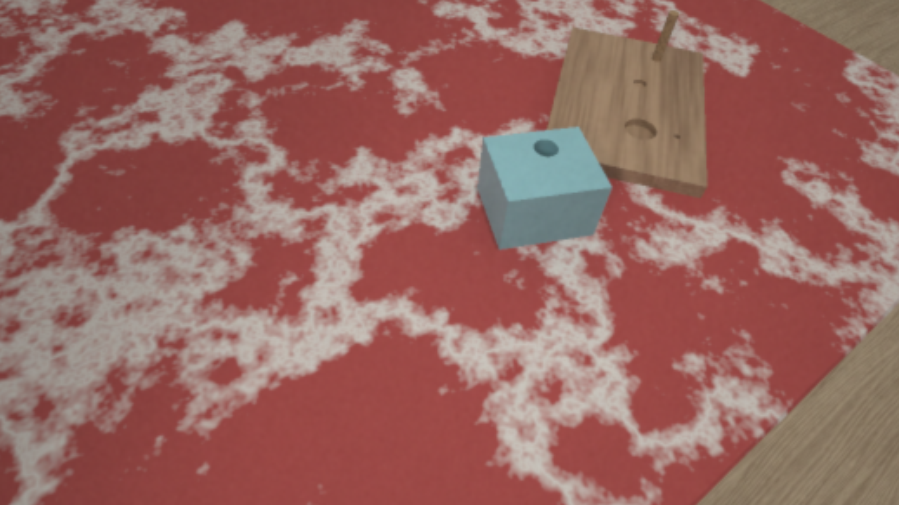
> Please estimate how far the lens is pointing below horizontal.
52 degrees.
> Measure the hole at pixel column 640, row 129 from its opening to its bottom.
0.006m.
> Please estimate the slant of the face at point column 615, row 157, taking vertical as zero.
88 degrees.
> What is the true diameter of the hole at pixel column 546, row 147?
0.015m.
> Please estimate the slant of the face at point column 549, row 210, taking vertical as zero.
0 degrees.
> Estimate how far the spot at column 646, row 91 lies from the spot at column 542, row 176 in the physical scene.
0.163m.
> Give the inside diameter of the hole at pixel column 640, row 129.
0.022m.
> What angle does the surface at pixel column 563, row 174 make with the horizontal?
0 degrees.
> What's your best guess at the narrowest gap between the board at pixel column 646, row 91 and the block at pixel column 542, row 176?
0.008m.
